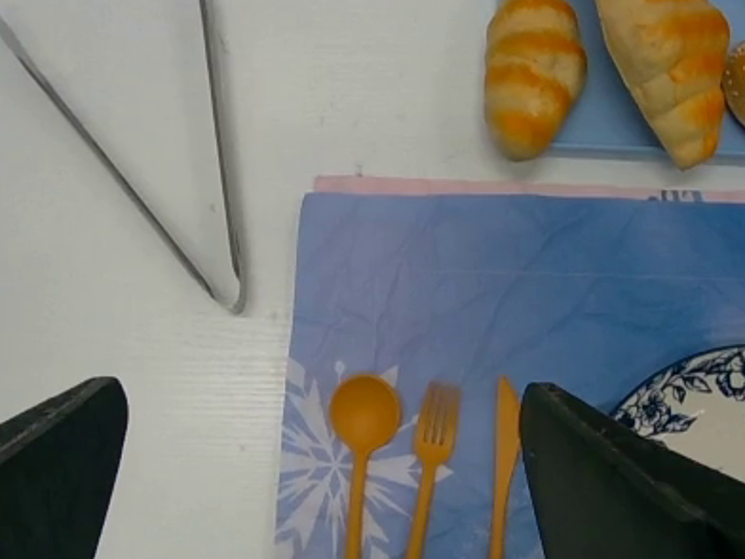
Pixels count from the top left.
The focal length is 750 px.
[request] If I pad the canvas so the golden ridged roll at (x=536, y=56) ends up centred, which side needs no padding, left or right?
a) left
b) right
[reply] a) left
[request] If this photo were rotated 90 degrees clockwise, would the golden ridged roll end up nearer the bottom or top?
a) top
b) bottom
[reply] b) bottom
